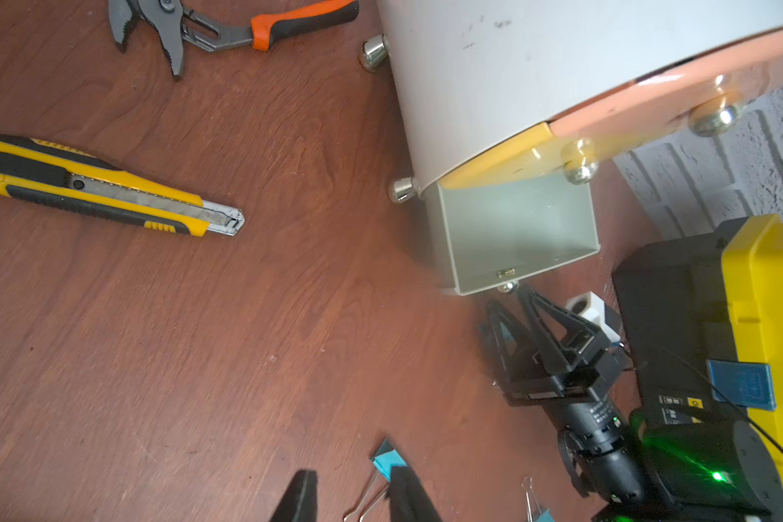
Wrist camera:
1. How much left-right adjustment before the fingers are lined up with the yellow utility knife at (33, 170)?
left 19.2cm
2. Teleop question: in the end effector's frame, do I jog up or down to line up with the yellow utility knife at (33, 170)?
up
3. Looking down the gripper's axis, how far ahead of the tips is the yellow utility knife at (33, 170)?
13.9cm
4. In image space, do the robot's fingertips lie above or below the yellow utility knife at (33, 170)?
below
